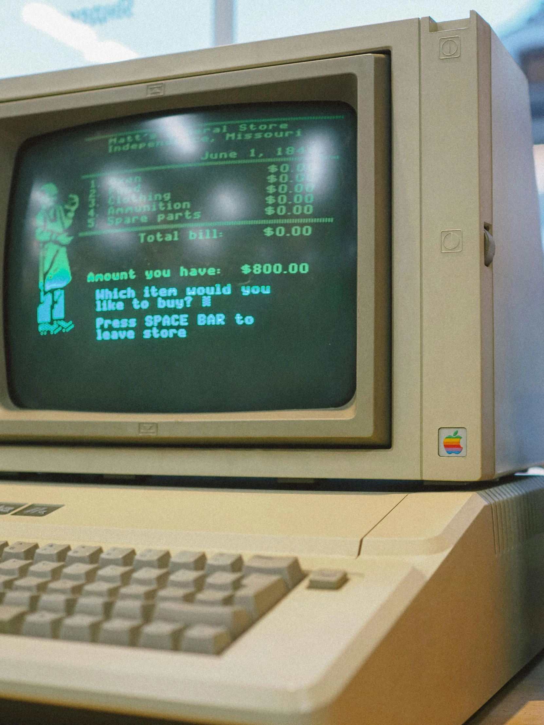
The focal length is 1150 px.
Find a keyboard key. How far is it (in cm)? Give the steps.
Position in the image: (205, 615)
Endpoints: (155, 609), (250, 621)
Apparent span = sqrt((250 - 155)^2 + (621 - 609)^2) = 96 px
Actual span: about 4.2 cm
Depth = focal length * actual span / apparent span = 1150 * 4.2 / 96 = 50.3 cm
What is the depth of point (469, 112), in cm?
70.2
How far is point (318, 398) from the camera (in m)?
0.733
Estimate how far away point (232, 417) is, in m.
0.739
